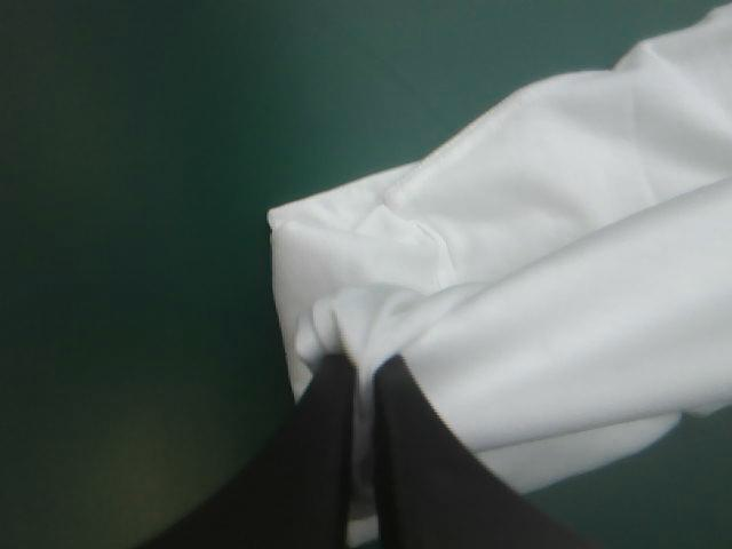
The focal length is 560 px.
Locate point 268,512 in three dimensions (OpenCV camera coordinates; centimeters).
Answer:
(-1.1, 3.0, 6.5)

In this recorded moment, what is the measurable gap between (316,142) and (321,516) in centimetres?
18.5

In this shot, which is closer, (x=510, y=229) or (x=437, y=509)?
(x=437, y=509)

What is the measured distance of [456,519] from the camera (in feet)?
0.21

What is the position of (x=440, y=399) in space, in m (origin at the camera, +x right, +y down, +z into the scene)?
(0.020, 0.039, 0.145)

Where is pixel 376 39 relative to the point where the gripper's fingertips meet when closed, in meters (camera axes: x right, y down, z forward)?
(0.005, -0.120, 0.121)

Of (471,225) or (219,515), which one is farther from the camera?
(471,225)

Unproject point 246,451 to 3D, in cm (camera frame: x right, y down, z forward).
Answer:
(-4.4, 7.8, 21.7)

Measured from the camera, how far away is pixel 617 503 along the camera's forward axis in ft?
0.67

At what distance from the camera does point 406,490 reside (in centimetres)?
7.1

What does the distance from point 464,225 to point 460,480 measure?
0.457ft

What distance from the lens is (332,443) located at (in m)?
0.08

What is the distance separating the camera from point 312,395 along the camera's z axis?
0.318 ft

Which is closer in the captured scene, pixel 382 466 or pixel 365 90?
pixel 382 466

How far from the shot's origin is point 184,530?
0.06m

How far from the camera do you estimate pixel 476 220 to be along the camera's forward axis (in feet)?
0.67

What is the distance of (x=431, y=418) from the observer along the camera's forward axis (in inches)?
3.53

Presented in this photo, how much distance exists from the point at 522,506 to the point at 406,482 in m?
0.01

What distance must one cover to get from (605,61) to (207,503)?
234 mm

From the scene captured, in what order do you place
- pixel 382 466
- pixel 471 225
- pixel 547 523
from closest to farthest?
pixel 547 523, pixel 382 466, pixel 471 225

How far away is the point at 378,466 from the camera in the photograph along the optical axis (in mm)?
101

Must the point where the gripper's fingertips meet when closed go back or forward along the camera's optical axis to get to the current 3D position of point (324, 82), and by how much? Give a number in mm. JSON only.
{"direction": "forward", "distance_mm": 118}

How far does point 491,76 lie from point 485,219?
0.07 m

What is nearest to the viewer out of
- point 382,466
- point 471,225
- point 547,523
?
point 547,523

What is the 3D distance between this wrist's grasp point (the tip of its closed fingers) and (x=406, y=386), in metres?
0.02

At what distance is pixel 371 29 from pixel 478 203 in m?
0.09
